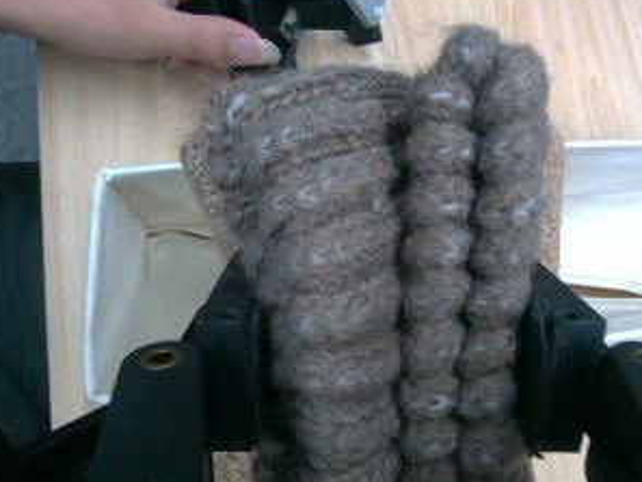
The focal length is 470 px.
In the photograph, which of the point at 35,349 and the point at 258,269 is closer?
the point at 258,269

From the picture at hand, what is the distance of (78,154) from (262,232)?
0.262 metres

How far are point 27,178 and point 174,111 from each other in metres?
0.175

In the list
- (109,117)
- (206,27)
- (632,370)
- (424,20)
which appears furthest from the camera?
(424,20)

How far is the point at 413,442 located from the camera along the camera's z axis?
7.7 cm

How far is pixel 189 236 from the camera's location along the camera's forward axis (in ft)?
0.952

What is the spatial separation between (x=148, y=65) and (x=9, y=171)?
188 mm

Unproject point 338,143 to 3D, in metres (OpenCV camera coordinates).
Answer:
(0.003, -0.016, 0.078)

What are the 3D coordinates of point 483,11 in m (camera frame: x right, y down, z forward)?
(0.130, -0.183, 0.371)

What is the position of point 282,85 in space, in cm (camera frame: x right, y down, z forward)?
(-0.7, -2.7, 8.2)

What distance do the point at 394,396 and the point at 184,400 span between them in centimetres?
3.6

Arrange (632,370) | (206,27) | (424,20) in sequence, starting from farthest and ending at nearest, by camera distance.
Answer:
(424,20) > (206,27) > (632,370)

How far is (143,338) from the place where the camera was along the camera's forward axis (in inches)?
10.62

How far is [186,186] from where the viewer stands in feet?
0.755

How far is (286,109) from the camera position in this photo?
3.13 inches

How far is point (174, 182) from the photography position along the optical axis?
0.221 m

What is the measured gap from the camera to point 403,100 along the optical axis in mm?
82

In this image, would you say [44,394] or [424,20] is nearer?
[44,394]

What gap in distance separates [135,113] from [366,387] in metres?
0.284

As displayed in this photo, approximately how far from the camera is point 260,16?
23.8cm

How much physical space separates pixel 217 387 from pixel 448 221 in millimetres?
45

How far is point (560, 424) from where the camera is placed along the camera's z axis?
0.075 metres

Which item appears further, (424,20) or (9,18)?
(424,20)
